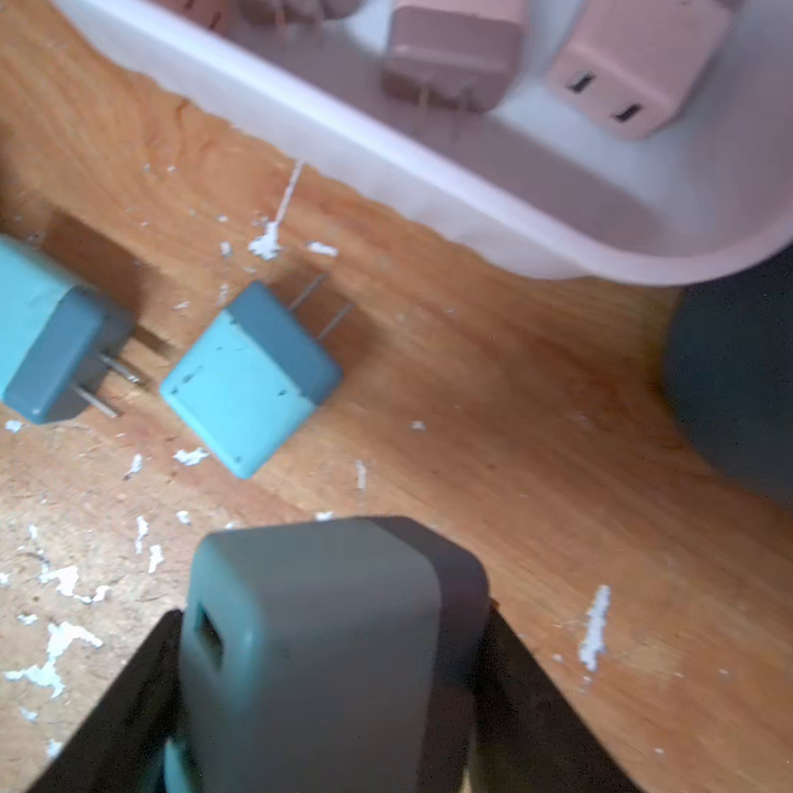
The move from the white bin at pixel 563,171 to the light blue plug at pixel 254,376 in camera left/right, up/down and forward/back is 10.7 cm left, 6.8 cm down and 2.6 cm back.
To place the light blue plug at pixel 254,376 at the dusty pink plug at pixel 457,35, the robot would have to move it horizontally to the right in the image.
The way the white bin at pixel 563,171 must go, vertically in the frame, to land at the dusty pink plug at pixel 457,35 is up.
